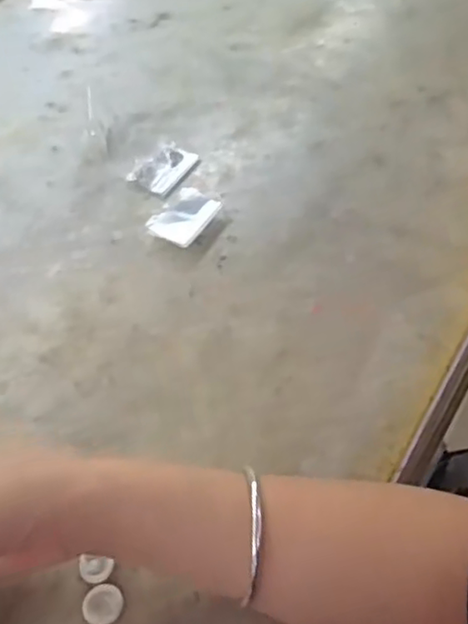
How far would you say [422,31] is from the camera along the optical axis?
2.004ft

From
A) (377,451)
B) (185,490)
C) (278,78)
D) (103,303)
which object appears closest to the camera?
(185,490)

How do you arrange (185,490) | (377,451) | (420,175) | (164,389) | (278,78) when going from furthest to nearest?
(278,78)
(420,175)
(164,389)
(377,451)
(185,490)

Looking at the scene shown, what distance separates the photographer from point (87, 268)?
469 millimetres

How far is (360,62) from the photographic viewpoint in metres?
0.591

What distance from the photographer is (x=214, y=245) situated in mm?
472

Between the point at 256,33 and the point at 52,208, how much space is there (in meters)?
0.284

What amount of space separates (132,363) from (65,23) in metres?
0.413

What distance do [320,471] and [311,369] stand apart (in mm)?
71

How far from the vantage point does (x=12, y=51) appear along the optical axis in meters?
0.629

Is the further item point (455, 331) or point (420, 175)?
point (420, 175)

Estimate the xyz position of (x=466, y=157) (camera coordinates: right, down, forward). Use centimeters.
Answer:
(18.7, -12.4, 50.7)

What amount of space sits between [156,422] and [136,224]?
0.545 ft

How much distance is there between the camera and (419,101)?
0.551m

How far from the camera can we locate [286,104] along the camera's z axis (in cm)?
56.3

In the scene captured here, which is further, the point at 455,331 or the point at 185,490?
the point at 455,331

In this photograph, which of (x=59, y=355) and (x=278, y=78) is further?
(x=278, y=78)

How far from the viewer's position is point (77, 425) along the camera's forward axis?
15.57 inches

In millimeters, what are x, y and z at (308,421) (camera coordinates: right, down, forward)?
(45, 65, 381)

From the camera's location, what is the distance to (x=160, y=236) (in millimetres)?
468

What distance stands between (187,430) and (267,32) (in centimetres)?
43.1

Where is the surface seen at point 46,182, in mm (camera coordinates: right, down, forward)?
(-154, -106, 525)

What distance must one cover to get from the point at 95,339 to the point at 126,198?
130 mm
